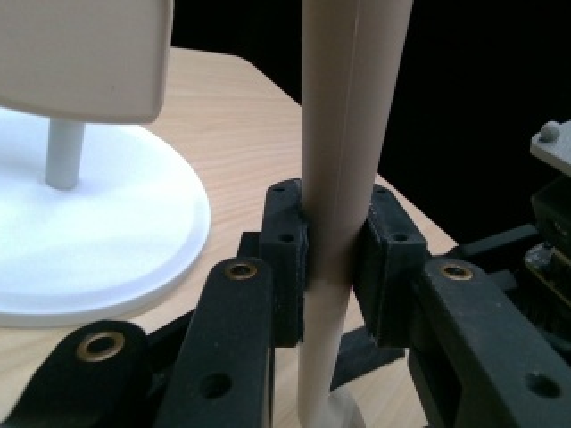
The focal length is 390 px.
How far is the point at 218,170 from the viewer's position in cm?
37.9

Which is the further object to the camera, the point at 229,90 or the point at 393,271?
the point at 229,90

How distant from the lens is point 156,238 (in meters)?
0.268

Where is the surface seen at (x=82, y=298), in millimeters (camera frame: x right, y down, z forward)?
(-110, 46, 213)

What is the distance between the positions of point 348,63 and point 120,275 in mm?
210

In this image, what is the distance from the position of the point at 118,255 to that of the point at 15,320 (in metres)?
0.064

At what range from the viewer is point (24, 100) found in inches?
6.90

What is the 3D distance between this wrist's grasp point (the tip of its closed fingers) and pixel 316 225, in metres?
0.021

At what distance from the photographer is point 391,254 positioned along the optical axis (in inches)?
3.18

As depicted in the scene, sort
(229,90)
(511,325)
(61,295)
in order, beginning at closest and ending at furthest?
1. (511,325)
2. (61,295)
3. (229,90)

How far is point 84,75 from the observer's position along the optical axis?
7.10 inches

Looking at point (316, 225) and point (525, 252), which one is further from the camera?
point (525, 252)

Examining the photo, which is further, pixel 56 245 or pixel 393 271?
pixel 56 245

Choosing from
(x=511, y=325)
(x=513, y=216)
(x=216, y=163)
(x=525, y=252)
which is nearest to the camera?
(x=511, y=325)

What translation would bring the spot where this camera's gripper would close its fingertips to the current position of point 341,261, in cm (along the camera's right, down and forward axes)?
(0.0, 1.0, -1.5)

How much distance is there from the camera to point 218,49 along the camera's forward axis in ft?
4.969

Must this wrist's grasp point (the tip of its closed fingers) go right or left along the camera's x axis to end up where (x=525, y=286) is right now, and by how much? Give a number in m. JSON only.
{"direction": "right", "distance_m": 0.086}

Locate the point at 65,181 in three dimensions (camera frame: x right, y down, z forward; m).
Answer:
(-0.145, -0.022, 0.260)

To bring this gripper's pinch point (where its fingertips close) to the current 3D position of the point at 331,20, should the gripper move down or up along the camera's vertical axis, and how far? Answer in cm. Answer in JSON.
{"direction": "up", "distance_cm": 3.3}

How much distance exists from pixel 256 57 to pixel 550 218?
4.946 ft

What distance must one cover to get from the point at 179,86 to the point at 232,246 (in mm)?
258

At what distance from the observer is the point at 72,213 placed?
0.252 metres

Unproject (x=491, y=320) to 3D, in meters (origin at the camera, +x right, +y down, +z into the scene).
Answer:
(0.033, 0.017, 0.061)

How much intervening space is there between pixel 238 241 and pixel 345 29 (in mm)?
265

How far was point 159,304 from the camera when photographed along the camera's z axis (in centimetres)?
24.3

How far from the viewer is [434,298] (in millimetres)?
69

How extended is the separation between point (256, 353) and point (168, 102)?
42.2cm
